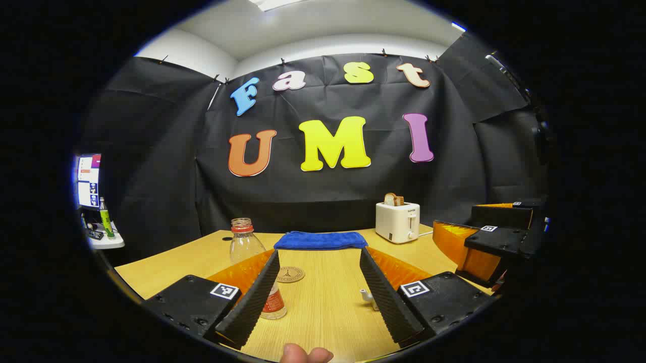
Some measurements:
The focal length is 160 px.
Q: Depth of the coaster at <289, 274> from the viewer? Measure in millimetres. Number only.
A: 343
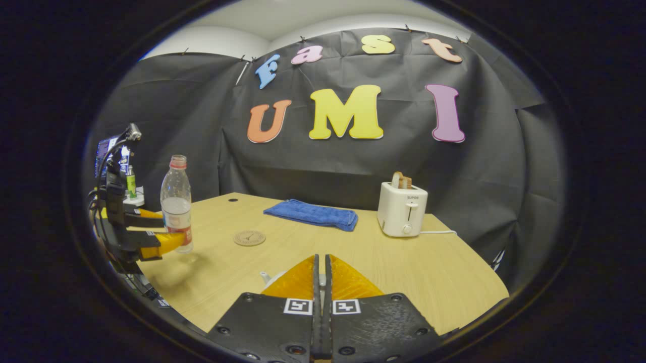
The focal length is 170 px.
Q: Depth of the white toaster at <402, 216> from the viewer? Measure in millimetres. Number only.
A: 418
